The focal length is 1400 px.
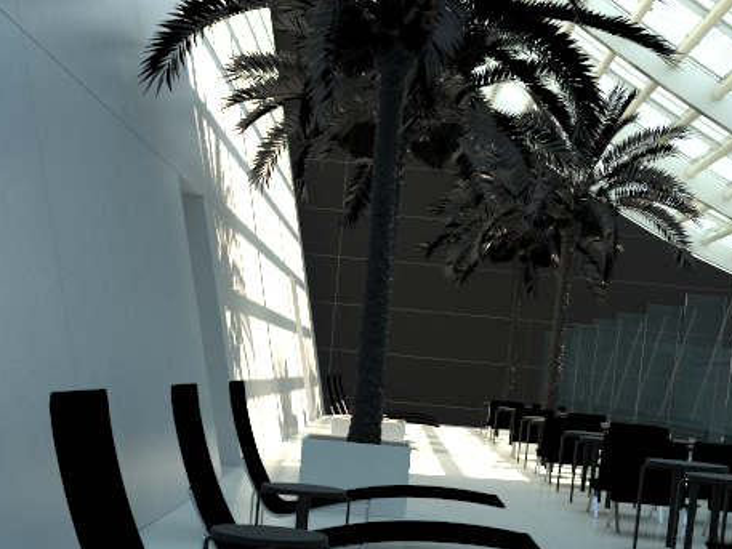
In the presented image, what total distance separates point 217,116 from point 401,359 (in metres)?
18.3

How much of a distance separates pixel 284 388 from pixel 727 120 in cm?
908

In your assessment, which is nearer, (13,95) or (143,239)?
(13,95)

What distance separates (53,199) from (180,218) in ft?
19.0

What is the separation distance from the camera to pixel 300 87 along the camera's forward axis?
60.4 feet

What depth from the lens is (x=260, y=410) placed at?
66.6ft

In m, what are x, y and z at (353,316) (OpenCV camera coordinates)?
(-0.35, 1.14, 37.92)

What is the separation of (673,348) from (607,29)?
8.71 m

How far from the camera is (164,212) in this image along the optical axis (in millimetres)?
13836

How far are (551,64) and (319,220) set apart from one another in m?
25.1

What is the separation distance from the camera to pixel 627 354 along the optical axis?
23.9 metres

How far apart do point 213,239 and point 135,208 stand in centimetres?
549

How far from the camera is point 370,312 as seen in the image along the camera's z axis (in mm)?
13214

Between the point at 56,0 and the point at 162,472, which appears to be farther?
the point at 162,472

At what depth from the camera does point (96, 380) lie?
950cm

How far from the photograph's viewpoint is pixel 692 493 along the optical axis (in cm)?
1135

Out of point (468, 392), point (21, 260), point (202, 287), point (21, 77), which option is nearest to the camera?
point (21, 260)

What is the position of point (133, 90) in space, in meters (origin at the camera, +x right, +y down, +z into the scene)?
(-2.09, -1.62, 13.13)

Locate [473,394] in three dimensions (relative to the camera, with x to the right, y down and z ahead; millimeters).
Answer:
(2892, 3224, 37721)

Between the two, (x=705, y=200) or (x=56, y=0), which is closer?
(x=56, y=0)

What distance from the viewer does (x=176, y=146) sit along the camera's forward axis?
15.5 meters

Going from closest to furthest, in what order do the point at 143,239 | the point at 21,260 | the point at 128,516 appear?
the point at 128,516 < the point at 21,260 < the point at 143,239

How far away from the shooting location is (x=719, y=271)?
37815 mm
